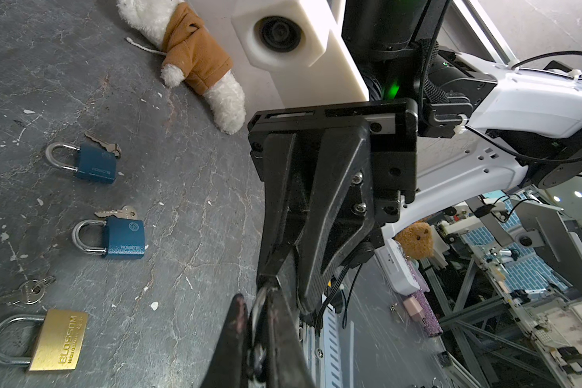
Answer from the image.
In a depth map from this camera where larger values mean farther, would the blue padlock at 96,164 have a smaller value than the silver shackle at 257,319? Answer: no
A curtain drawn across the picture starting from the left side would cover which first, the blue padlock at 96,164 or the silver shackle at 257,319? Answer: the blue padlock
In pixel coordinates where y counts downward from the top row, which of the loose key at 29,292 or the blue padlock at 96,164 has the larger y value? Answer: the loose key
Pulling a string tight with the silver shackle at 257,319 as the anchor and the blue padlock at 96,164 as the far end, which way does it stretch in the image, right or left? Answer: left
